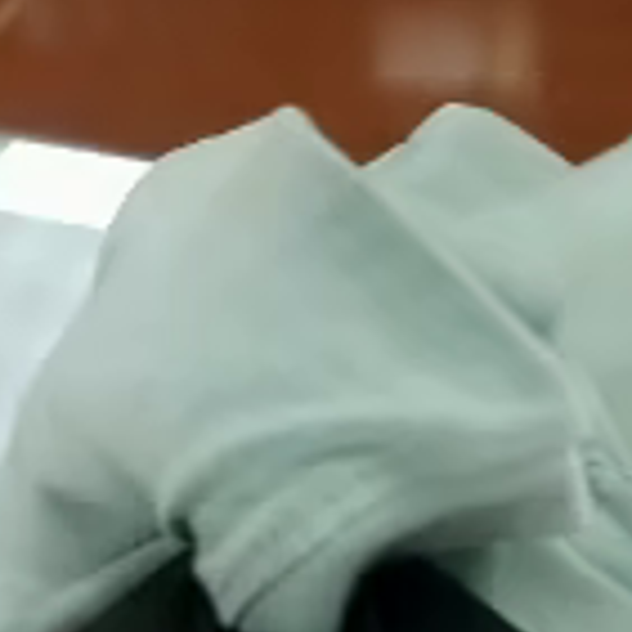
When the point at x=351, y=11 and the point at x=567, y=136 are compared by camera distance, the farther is the point at x=351, y=11.
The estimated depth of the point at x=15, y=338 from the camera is 0.80 meters.
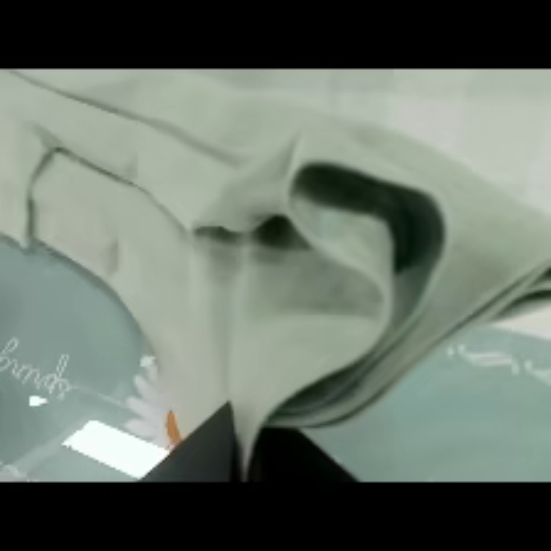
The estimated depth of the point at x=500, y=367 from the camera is 0.33 meters.
